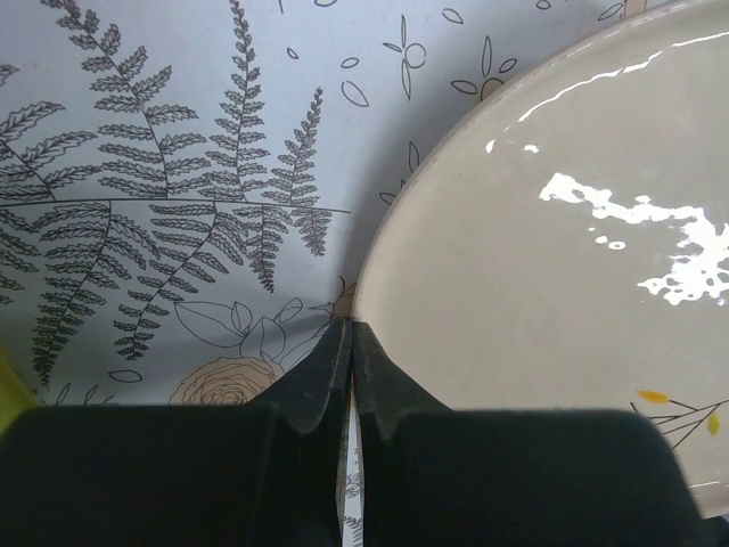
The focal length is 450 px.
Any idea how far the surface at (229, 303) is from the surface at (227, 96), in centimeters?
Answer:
6.0
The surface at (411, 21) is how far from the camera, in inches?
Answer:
4.7
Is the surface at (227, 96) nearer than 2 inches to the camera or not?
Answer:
No
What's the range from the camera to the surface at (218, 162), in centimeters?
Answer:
11.6
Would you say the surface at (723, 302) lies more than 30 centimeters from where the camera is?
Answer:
No
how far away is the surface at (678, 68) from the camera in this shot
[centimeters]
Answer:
12.6
